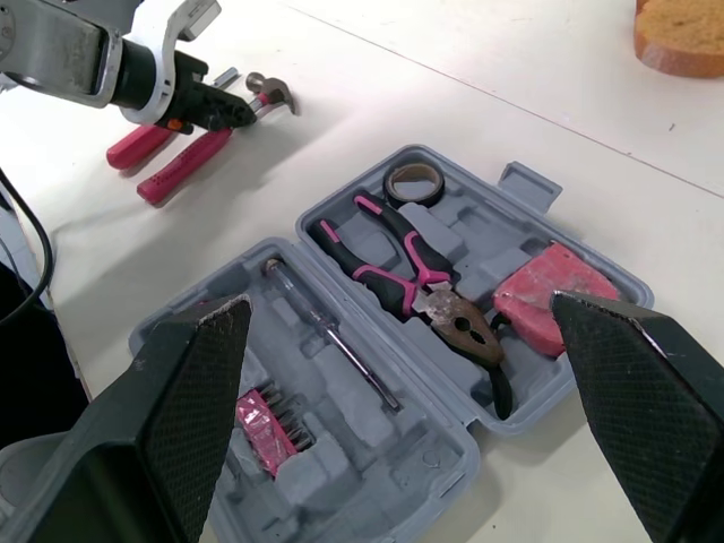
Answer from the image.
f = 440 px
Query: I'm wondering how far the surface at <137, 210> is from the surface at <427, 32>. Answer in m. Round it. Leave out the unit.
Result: 0.35
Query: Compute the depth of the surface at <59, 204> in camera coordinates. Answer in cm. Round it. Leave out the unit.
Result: 42
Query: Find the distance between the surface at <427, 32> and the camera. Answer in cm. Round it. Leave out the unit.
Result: 48
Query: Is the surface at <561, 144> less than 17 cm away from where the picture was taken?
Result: No.
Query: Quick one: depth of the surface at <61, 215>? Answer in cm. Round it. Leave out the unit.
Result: 40
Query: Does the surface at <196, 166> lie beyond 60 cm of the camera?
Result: No.
